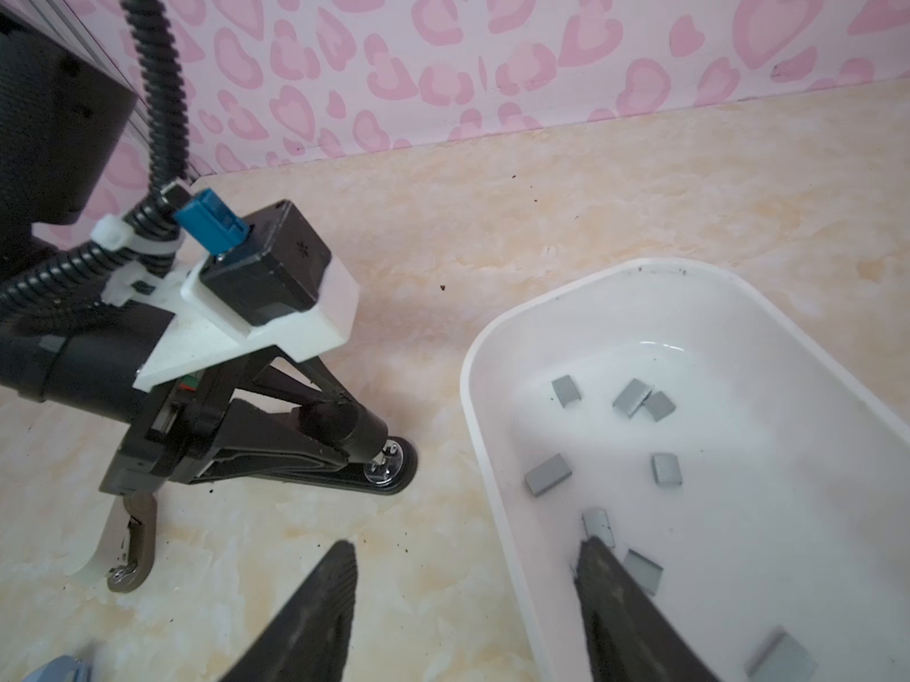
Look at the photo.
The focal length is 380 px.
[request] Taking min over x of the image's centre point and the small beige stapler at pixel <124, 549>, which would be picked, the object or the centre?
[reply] the object
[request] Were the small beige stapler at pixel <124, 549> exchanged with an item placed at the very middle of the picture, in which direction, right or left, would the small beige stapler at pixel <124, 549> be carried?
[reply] right
